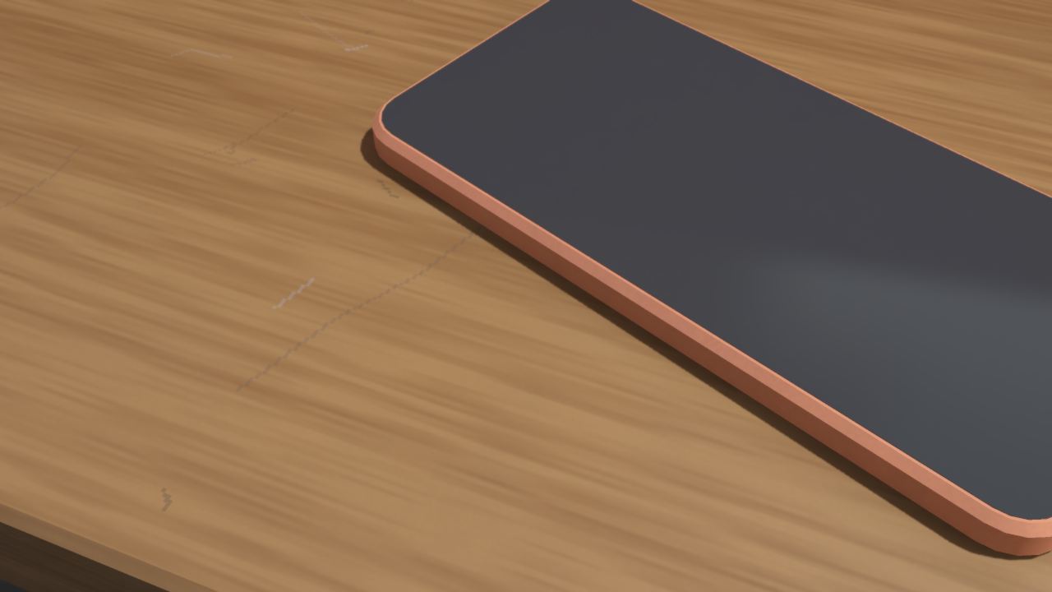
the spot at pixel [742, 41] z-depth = 0.259 meters.
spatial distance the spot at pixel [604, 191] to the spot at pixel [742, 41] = 0.069 meters.
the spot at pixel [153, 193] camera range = 0.228 meters.
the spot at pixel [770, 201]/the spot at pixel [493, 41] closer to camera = The spot at pixel [770, 201].
